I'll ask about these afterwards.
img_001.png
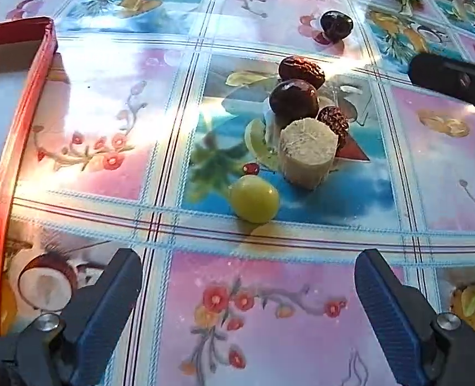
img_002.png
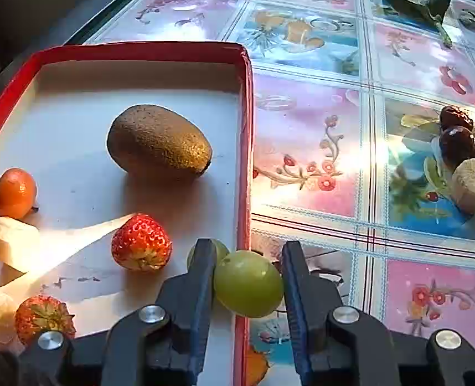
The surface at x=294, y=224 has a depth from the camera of 19.5 centimetres.
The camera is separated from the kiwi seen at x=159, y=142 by 18.0 centimetres.
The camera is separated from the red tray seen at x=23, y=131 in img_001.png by 16.1 centimetres.
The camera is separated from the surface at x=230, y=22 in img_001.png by 25.6 centimetres.
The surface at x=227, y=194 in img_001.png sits 17.6 centimetres from the camera.
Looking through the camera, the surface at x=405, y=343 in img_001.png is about 7.3 centimetres away.
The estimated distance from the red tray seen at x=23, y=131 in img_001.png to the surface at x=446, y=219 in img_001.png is 25.4 centimetres.
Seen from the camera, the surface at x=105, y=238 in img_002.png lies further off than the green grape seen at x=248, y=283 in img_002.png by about 7.9 centimetres.
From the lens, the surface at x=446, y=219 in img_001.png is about 18.3 centimetres away.
